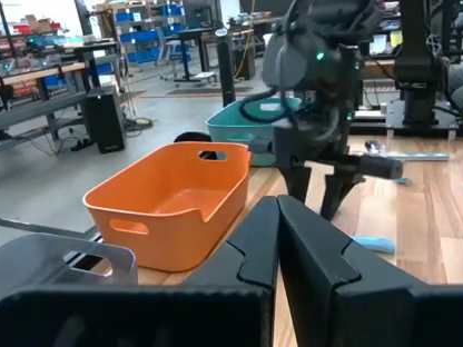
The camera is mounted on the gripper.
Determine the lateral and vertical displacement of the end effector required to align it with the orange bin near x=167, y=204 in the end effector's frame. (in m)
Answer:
0.126 m to the left; 0.195 m down
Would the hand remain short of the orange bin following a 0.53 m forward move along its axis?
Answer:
no
